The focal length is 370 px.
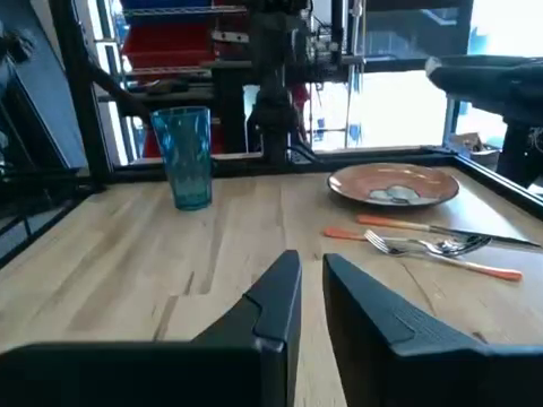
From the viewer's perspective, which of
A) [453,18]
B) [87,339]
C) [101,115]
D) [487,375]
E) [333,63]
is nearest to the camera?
[487,375]

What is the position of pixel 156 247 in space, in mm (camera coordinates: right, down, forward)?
(-152, 58, 490)

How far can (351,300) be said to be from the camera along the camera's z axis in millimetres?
76

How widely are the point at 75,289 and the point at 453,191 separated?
539mm

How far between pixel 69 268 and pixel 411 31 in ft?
11.31

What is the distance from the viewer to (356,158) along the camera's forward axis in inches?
31.58

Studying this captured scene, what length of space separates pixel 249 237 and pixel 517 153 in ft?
3.68

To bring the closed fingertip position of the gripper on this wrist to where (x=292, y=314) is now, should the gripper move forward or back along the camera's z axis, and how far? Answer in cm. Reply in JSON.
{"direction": "back", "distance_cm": 4.2}

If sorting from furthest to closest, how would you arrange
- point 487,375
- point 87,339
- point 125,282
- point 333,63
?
point 333,63 > point 125,282 > point 87,339 > point 487,375

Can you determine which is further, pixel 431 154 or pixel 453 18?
pixel 453 18

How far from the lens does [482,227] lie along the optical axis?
49.3cm

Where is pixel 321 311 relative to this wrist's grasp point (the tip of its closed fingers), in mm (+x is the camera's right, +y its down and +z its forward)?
(36, 85, 243)

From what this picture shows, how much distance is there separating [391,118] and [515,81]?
231.4cm

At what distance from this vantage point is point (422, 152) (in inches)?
32.62

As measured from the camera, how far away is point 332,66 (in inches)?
20.96

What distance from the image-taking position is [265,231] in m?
0.52

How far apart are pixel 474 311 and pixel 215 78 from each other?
0.91 metres

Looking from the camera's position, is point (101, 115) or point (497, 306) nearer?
point (497, 306)

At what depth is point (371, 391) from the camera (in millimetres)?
66

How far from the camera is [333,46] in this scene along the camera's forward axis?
20.31 inches

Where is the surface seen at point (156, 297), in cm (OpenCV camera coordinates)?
(-12.0, 9.9, 38.4)

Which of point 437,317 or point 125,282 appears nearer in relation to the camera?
point 437,317

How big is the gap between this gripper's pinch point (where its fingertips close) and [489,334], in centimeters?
28.8

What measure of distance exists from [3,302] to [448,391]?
1.537 feet

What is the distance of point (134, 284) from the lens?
0.41 m

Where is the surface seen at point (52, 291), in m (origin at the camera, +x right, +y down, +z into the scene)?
(-0.241, 0.096, 0.405)

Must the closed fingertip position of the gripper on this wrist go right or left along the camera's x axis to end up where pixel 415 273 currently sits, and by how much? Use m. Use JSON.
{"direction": "right", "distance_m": 0.148}
